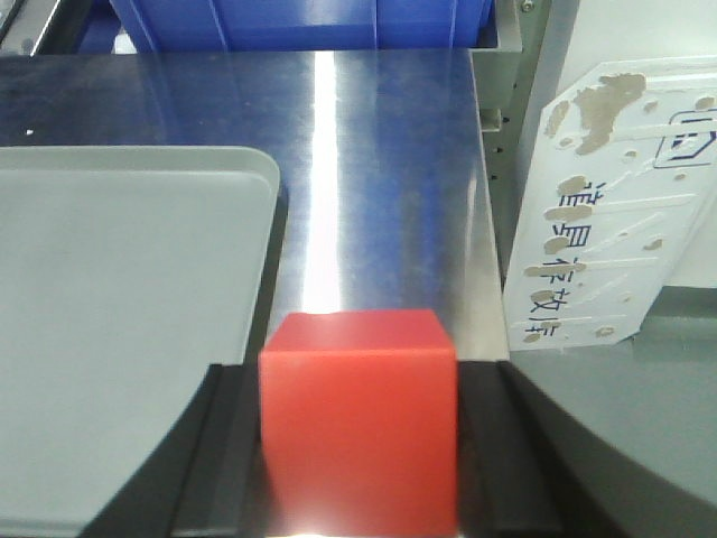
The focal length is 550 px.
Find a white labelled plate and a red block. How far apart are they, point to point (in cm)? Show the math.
White labelled plate: at (604, 214), depth ~ 87.4 cm
Red block: at (359, 437), depth ~ 9.4 cm
Offset across the image ~ 39.8 cm
Depth offset = 87.4 - 9.4 = 78.0 cm
Straight-line distance = sqrt(offset across the image**2 + depth offset**2) = sqrt(39.8**2 + 78.0**2) = 87.6 cm
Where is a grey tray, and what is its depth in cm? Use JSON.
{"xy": [136, 161], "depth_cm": 38.7}
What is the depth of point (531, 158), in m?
0.79
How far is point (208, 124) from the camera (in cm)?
43.3
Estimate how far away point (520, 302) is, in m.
1.03
